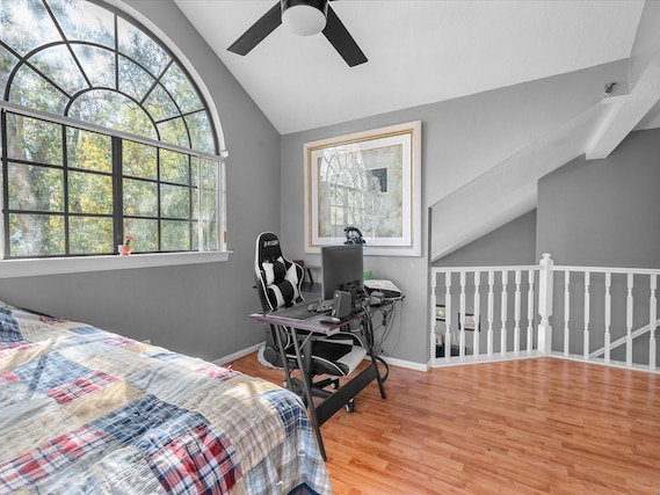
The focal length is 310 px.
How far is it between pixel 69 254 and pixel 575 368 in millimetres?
4310

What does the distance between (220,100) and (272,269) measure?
1.86 m

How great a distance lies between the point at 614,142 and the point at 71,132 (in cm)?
494

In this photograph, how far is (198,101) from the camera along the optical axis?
297cm

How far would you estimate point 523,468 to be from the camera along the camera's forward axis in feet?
5.53

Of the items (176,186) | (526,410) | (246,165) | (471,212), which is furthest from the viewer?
(471,212)

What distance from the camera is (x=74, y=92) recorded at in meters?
2.16

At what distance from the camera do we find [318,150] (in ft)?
11.4

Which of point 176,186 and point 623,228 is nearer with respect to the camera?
point 176,186

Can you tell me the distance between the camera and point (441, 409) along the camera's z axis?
228cm

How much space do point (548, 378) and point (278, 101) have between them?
12.1ft

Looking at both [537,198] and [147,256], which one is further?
[537,198]

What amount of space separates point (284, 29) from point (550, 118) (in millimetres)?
2268

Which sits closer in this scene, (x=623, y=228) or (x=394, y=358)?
(x=394, y=358)

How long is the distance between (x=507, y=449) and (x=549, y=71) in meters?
2.68

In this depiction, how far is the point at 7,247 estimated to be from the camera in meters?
1.89

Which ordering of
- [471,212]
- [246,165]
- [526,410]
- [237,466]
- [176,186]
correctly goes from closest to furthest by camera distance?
[237,466] → [526,410] → [176,186] → [246,165] → [471,212]

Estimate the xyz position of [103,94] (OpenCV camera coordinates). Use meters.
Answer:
(-1.69, -1.14, 2.32)

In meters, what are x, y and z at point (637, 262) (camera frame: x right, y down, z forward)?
(3.57, 0.17, 3.69)

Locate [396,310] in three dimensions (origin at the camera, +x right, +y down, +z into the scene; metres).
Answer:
(0.65, 0.62, 3.11)

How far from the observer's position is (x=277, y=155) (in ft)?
12.3

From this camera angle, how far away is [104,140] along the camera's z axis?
7.57 feet

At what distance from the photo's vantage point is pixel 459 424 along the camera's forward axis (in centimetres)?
208
